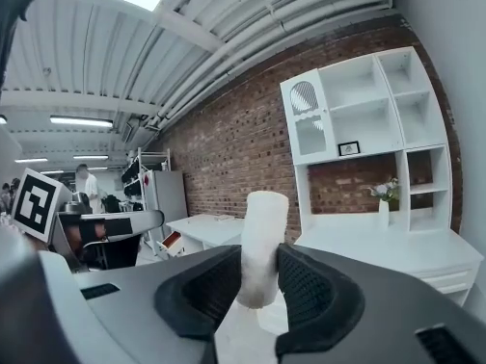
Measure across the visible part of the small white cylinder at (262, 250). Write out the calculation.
Actual size ≈ 2.6 cm
Endpoints: (241, 247), (277, 252)
Size in the image = √((277 − 241)² + (252 − 247)²) = 36 px
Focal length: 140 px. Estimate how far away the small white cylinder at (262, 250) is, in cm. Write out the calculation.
Depth = focal length × actual size / size in the image = 140 × 2.6 / 36 = 10.1 cm
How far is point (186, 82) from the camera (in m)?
1.539
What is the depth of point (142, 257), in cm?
182.4
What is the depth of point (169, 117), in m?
2.243
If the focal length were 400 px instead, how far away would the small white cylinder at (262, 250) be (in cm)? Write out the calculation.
Depth = focal length × actual size / size in the image = 400 × 2.6 / 36 = 28.9 cm
